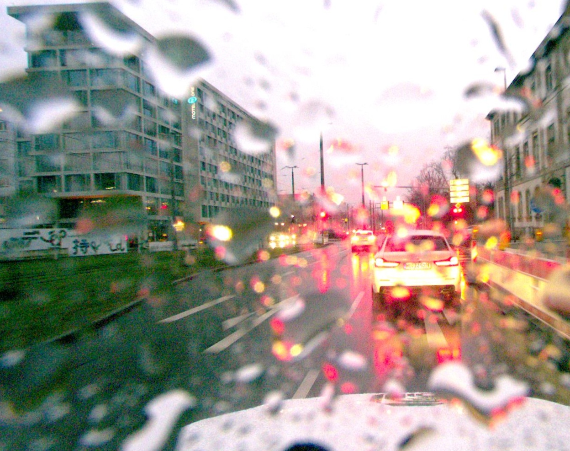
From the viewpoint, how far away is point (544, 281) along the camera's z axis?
5501mm

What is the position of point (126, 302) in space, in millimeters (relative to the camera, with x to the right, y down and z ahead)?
(-3021, 1546, 10206)

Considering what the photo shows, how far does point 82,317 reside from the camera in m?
8.64

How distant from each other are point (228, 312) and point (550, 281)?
5665mm

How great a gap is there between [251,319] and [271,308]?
3.62 ft

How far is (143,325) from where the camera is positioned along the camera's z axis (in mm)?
8237

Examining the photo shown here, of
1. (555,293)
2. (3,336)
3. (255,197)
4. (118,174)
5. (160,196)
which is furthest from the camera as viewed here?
(160,196)

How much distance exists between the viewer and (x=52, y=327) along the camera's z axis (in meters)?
7.93

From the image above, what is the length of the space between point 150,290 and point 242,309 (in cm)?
377

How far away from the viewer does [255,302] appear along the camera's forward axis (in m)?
9.89

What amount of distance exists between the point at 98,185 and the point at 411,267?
73.3 meters

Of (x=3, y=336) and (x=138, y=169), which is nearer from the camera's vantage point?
(x=3, y=336)

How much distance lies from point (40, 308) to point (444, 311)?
7.95 metres

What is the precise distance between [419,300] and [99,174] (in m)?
73.8

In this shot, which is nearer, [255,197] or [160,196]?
[255,197]

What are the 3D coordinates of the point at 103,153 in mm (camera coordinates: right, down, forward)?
(-25252, -10471, 74835)

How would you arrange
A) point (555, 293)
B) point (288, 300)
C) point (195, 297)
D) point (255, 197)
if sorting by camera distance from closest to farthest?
point (555, 293)
point (288, 300)
point (195, 297)
point (255, 197)

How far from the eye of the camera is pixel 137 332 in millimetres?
7526

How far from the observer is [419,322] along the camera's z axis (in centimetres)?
761

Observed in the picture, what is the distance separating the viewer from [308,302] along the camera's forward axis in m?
9.44

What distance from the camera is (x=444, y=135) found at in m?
39.4

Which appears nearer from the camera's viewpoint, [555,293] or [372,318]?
[555,293]

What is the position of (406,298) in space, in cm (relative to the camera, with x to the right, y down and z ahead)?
(223, 132, 775)
